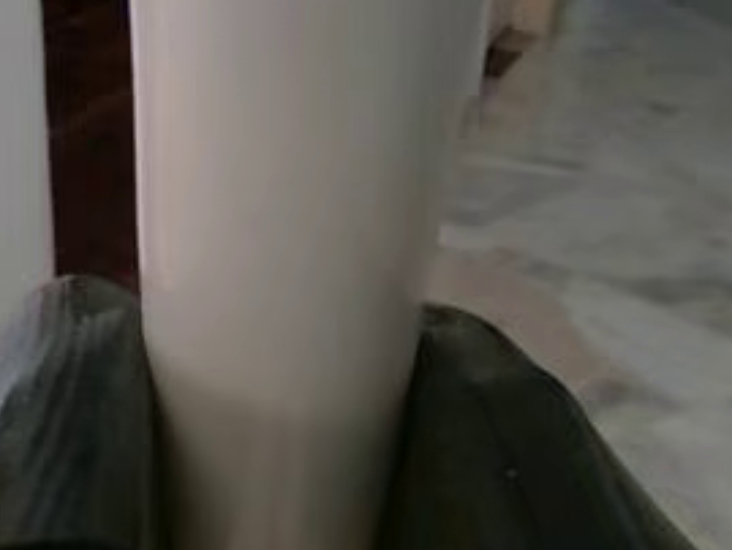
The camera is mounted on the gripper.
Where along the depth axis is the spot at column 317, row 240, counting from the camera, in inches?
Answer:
3
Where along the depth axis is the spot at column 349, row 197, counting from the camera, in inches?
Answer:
3
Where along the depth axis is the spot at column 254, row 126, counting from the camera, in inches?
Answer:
3
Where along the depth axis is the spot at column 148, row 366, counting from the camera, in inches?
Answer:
3
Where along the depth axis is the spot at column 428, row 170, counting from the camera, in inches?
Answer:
3
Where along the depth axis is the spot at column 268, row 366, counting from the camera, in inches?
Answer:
3
